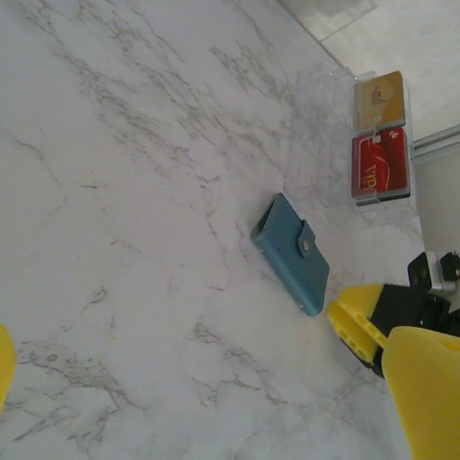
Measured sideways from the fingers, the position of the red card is 0.195 m right.
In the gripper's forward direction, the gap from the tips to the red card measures 0.323 m.
